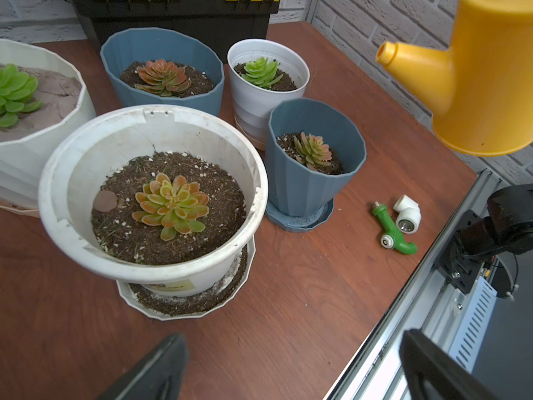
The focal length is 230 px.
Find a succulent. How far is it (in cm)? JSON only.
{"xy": [173, 202], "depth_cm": 20.7}
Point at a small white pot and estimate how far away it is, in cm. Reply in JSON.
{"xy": [254, 100], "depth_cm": 34.9}
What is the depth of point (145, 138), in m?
0.233
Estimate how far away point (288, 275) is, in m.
0.330
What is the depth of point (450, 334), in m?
0.359
